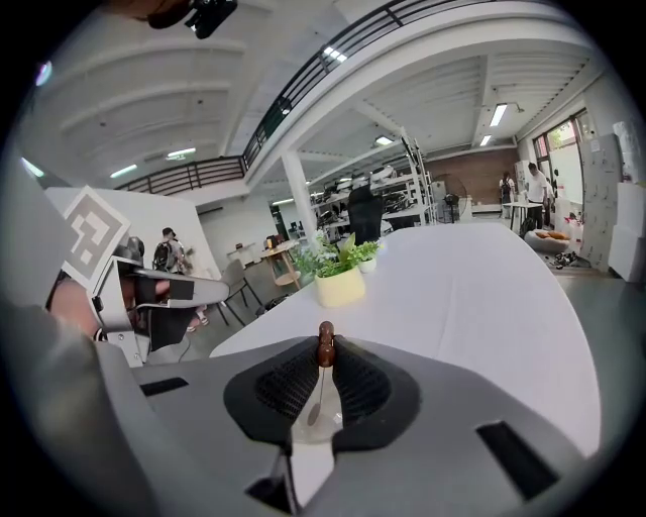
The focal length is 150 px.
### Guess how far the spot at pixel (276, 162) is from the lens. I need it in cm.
It's 324.4 centimeters away.

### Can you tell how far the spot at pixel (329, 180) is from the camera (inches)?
I'd say 122.4 inches.

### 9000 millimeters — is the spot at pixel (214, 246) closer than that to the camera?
Yep

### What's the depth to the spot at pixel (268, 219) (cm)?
Close to 679.1 centimeters.

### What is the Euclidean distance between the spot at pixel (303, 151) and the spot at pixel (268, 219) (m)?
approx 3.822 meters

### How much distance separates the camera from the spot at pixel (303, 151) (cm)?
I'd estimate 374.4 centimeters.

